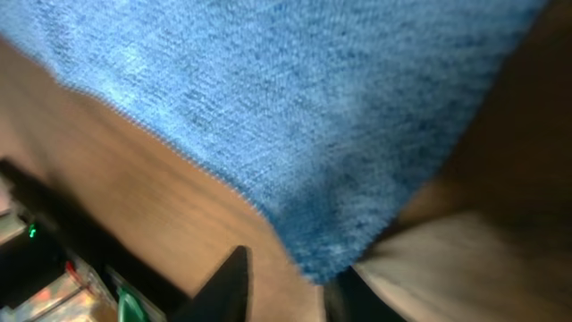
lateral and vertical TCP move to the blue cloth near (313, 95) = 0.7cm right and 5.7cm up
